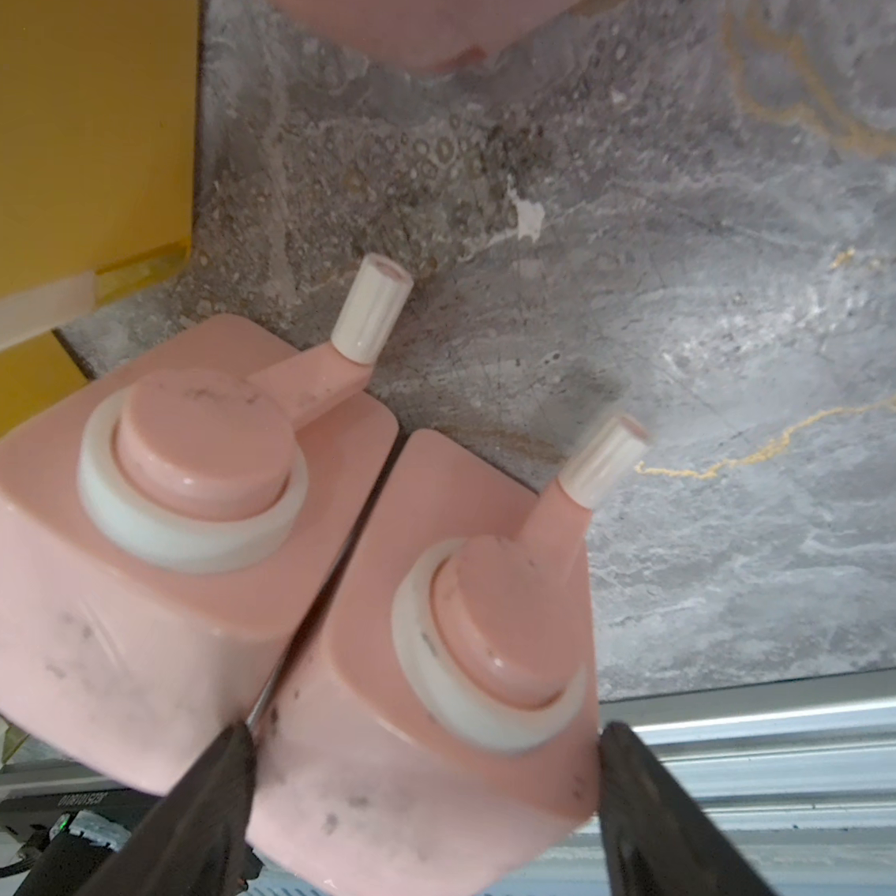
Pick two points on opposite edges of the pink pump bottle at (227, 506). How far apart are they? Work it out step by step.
True size ≈ 5.2 cm
Edges: (55, 406), (331, 567)
Size in the image = sqrt((331 - 55)^2 + (567 - 406)^2) = 320 px
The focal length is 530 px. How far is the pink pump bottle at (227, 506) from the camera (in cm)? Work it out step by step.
Distance from the camera = focal length * true size / size in the image = 530 * 5.2 / 320 = 8.6 cm
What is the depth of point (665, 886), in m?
0.071
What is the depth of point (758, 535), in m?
0.136
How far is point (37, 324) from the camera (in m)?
0.095
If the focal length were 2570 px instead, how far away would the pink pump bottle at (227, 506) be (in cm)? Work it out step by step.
Distance from the camera = focal length * true size / size in the image = 2570 * 5.2 / 320 = 41.8 cm
